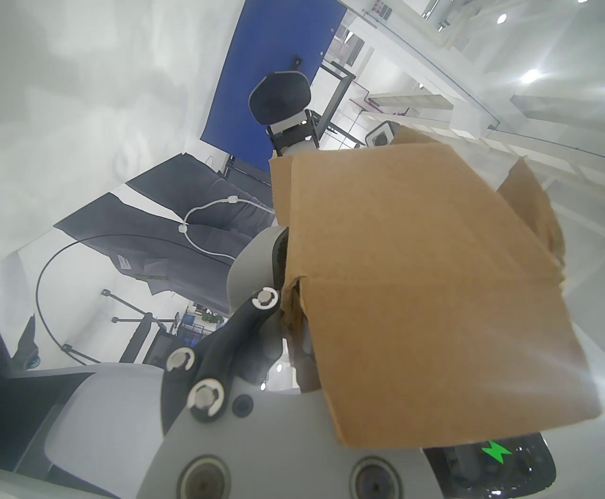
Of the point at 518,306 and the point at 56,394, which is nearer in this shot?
the point at 518,306

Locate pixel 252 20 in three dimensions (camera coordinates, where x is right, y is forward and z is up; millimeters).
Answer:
(-84, 429, 463)

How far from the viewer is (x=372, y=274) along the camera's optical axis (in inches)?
2.72

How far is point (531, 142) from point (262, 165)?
656.7 centimetres

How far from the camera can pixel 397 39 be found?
15.196 feet

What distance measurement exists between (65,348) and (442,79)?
7.425m

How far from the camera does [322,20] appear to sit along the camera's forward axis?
0.464 meters

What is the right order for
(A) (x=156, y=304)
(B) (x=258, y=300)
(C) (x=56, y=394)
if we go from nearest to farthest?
(B) (x=258, y=300) < (C) (x=56, y=394) < (A) (x=156, y=304)

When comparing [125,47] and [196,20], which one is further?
[196,20]

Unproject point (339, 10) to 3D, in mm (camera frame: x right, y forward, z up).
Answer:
(99, 461, 524)

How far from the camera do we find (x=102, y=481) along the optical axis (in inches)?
10.69

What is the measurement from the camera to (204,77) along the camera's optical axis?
0.386m

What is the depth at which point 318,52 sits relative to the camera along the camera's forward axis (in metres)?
0.500

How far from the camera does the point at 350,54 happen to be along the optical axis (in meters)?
5.649

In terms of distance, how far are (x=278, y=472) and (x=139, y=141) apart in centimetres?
35.4

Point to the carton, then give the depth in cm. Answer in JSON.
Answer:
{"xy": [416, 293], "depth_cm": 6.6}

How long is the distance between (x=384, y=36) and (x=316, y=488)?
6930mm

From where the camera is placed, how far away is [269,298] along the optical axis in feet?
0.255
